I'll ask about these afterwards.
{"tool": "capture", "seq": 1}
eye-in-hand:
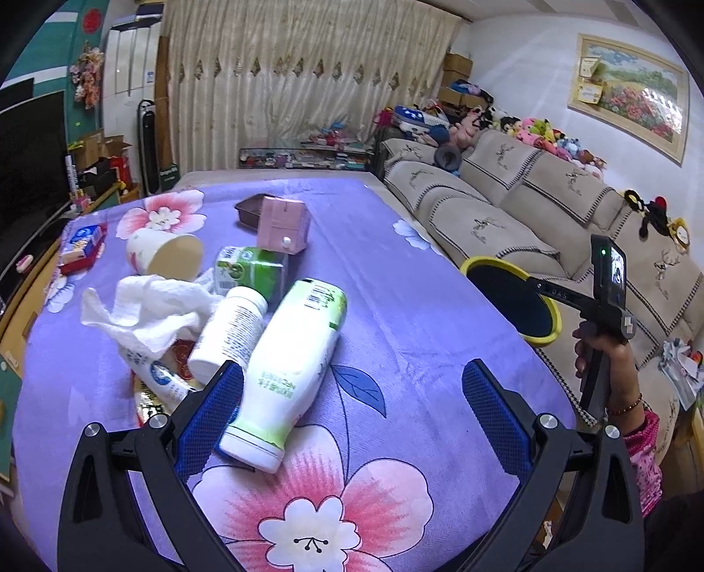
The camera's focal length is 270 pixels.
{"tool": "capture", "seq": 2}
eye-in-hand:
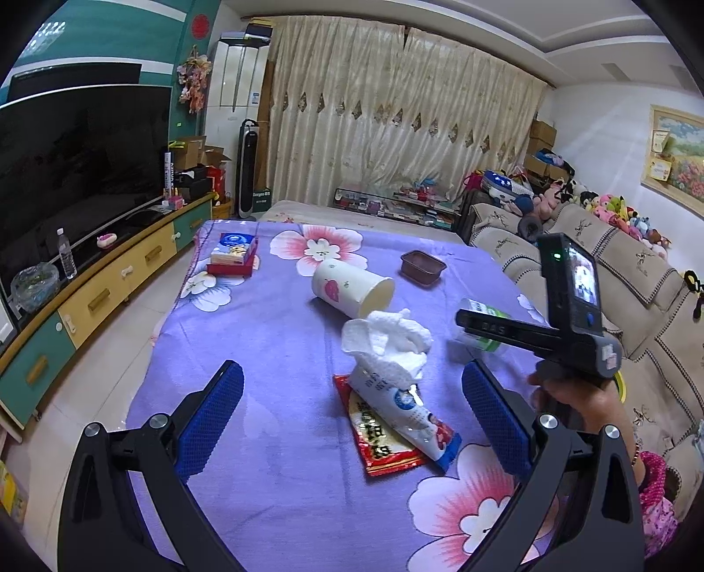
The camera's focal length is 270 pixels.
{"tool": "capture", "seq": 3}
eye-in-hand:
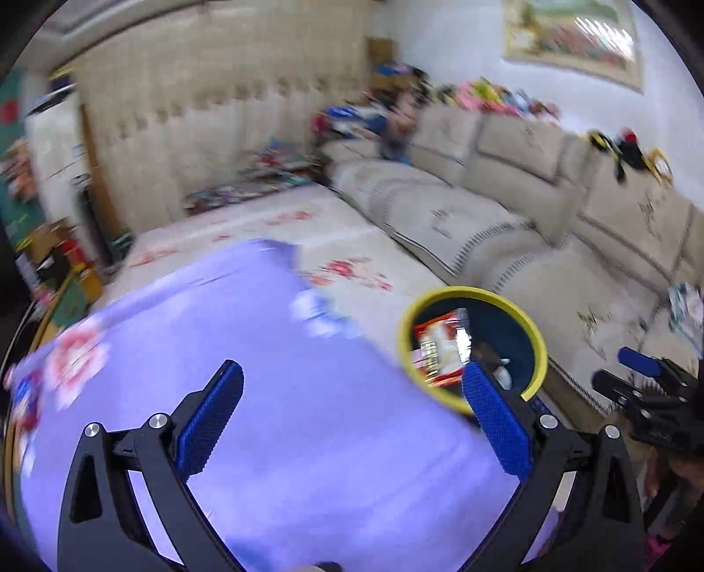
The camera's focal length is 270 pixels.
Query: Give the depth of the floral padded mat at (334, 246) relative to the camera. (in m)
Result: 1.490
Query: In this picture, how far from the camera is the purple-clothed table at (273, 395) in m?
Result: 0.253
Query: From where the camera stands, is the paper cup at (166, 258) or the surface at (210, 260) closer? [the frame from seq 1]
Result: paper cup at (166, 258)
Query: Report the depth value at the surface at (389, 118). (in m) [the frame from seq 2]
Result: 2.385
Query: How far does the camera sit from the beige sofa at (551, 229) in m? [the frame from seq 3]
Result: 1.040
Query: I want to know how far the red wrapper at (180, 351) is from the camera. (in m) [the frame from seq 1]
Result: 0.192
